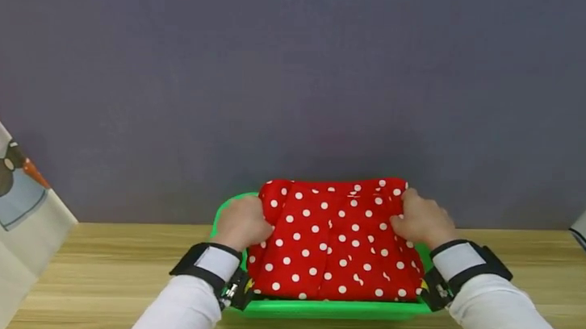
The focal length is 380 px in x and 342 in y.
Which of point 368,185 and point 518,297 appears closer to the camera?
point 518,297

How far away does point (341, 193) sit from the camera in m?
0.605

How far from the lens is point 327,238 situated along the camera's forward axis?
0.563m

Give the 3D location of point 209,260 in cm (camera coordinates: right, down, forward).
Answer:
(-8.8, 11.1, 38.2)

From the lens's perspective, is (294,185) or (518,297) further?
(294,185)

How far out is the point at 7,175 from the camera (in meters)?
0.587

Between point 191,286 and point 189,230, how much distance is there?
43.6 cm

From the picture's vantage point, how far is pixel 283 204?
1.869 feet

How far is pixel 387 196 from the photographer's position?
56.8cm

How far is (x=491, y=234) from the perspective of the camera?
2.456 ft

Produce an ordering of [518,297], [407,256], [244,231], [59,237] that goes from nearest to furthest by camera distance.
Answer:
[518,297], [244,231], [407,256], [59,237]

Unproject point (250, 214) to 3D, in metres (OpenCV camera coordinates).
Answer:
(-0.054, 0.071, 0.473)

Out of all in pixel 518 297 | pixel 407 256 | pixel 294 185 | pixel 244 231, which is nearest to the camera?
pixel 518 297

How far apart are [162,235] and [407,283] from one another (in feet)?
1.603

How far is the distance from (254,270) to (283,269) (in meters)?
0.041

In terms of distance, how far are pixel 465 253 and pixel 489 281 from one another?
1.55 inches

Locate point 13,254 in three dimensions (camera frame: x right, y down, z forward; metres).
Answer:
(-0.450, 0.160, 0.586)

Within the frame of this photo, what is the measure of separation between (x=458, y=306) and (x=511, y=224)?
1.594 feet

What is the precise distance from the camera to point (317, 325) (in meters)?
0.547

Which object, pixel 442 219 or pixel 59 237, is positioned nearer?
pixel 442 219

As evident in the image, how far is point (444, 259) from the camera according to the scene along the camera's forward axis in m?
0.385

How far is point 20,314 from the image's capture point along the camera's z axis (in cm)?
56.6

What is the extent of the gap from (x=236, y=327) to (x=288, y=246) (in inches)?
6.43
